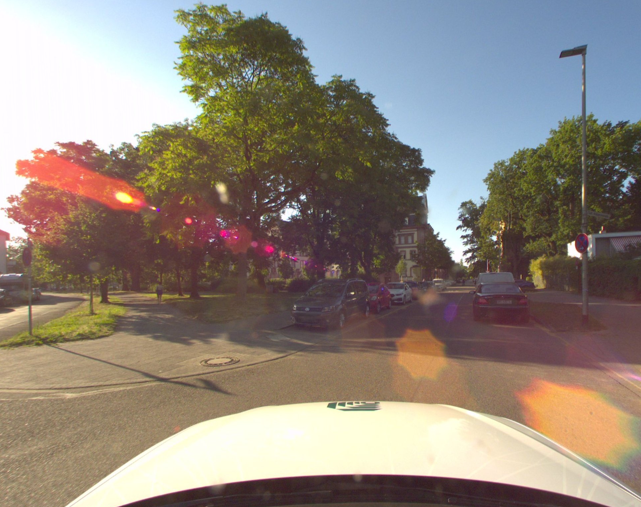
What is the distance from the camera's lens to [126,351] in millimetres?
8192

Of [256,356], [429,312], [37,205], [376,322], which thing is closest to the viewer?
[256,356]

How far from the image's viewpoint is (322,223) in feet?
111

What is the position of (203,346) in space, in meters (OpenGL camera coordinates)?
(-2.97, -2.38, -8.43)

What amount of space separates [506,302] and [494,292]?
670 millimetres

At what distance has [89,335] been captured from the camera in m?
10.4

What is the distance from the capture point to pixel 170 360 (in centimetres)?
710

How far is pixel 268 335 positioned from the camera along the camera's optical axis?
938 centimetres

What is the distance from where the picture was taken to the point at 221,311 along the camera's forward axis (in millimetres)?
16078

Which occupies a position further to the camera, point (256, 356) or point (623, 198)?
point (623, 198)

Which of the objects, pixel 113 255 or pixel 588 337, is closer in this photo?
pixel 588 337

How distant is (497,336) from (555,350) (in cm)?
170

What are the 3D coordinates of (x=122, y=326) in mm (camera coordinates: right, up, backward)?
(-7440, -2776, -12798)

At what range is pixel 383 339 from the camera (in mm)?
8301

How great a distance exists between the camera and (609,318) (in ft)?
34.1

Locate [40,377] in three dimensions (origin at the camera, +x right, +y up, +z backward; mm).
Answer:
(-5159, -2294, -6318)

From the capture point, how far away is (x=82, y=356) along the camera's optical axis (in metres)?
7.86

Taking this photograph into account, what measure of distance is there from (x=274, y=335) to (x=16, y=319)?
15.5 m

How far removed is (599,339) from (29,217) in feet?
145

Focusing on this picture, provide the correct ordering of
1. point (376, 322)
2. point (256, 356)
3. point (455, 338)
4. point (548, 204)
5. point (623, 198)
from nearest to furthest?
1. point (256, 356)
2. point (455, 338)
3. point (376, 322)
4. point (623, 198)
5. point (548, 204)

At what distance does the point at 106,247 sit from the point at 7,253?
78952mm

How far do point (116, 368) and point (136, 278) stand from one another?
66584 mm
